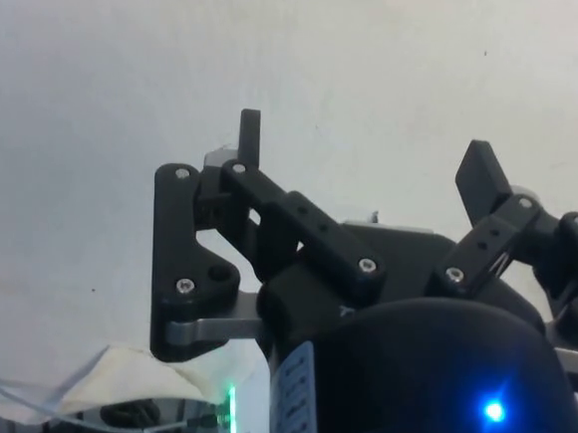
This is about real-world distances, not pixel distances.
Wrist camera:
> Determine the distance from pixel (x=425, y=35) to pixel (x=35, y=176). Roughly is fine. Tell me briefly.
33 cm or so.
> Determine the distance from pixel (x=291, y=279) to pixel (x=469, y=28). Roughly is fine. Tell me briefly.
37 cm or so.
> Determine the distance from pixel (x=201, y=36) to pixel (x=85, y=44). Roughly is fine. Tell me briefly.
8 cm or so.
> Depth estimate for pixel (x=110, y=376), please. Roughly is fine. Tell me briefly.
Depth: 67 cm.
> Which has the larger distance to the camera, pixel (x=201, y=36) or pixel (x=35, y=176)? Answer in a sentence.
Pixel (x=35, y=176) is farther.
> How far is pixel (x=291, y=279) from where the picture was taken? Roughly is fine. Answer in a sentence.
It's roughly 15 cm from the lens.
